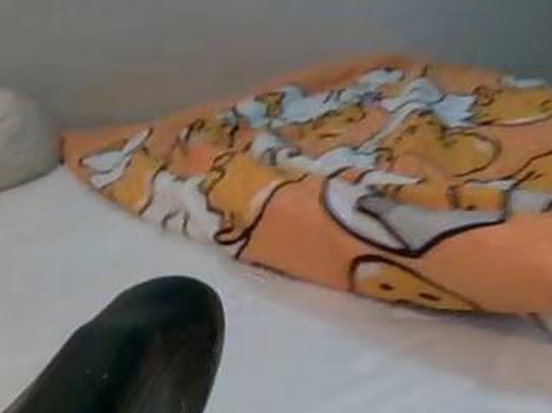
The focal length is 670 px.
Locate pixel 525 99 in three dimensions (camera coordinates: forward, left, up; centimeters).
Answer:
(83.5, -32.4, 14.1)

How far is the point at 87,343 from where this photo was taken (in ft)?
0.255

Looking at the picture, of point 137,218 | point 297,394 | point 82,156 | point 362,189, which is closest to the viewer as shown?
point 297,394

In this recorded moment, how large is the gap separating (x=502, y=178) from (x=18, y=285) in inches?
19.30

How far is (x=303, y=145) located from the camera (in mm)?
872

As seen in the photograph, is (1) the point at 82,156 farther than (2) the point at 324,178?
Yes

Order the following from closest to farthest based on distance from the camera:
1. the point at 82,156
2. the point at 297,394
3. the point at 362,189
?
1. the point at 297,394
2. the point at 362,189
3. the point at 82,156

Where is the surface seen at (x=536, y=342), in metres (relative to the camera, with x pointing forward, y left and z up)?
(0.394, -0.163, -0.085)

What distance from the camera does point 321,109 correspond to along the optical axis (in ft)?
3.337

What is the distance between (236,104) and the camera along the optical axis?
1112mm

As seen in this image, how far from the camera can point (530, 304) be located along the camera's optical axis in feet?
1.218

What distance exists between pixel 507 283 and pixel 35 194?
0.756 m

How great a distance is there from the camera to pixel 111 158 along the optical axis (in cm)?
96.6

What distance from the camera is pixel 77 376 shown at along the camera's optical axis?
0.072 metres

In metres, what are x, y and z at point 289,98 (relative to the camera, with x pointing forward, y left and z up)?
(1.117, -0.024, 0.179)

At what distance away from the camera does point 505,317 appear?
427mm

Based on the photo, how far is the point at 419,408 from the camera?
14.61 inches

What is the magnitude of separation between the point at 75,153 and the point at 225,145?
302mm

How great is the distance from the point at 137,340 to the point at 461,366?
353mm

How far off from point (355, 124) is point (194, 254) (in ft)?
1.139

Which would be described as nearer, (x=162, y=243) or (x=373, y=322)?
(x=373, y=322)

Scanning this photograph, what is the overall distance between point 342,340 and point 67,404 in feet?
1.322

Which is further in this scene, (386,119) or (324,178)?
(386,119)
